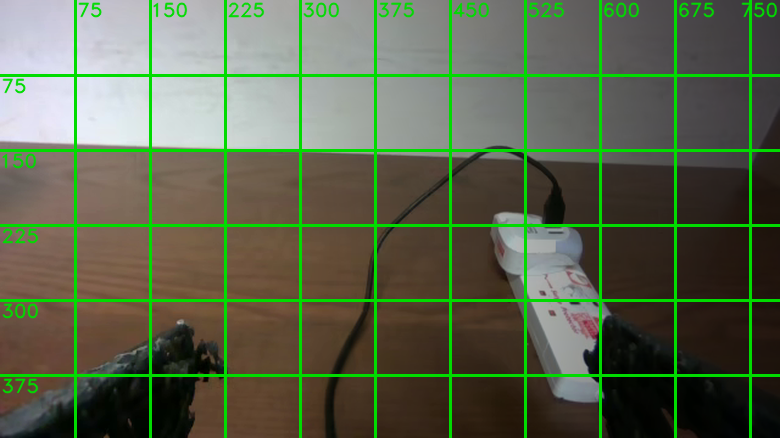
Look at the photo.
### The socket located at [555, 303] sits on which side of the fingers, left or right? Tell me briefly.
The socket located at [555, 303]? right.

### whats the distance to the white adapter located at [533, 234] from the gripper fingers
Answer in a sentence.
It's 27.7 cm.

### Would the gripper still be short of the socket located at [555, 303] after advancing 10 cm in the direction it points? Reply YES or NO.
YES.

